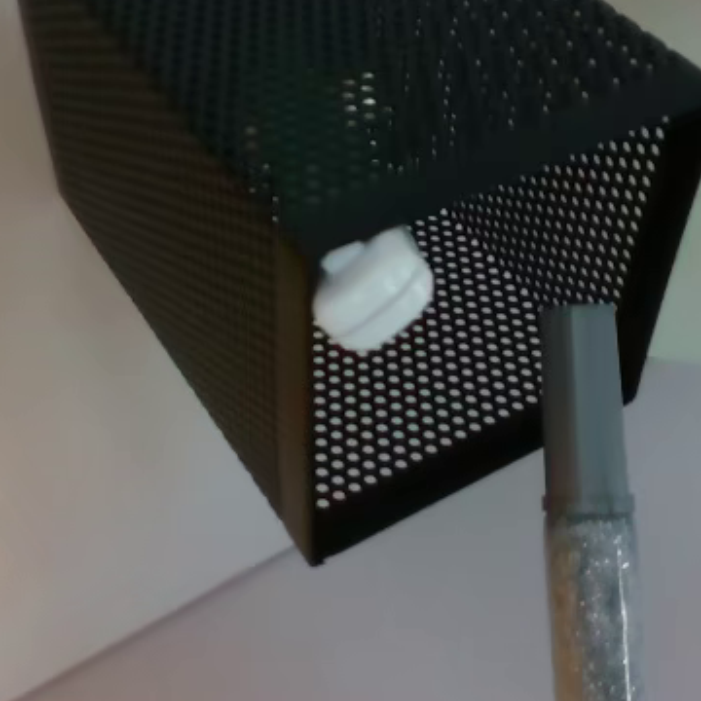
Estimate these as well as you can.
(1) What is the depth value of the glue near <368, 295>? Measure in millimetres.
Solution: about 144 millimetres
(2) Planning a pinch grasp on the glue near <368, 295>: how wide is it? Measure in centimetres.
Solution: about 1.6 centimetres
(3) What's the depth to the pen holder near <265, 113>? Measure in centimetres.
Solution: about 16.4 centimetres
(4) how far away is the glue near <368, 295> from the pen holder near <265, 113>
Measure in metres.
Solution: about 0.035 metres
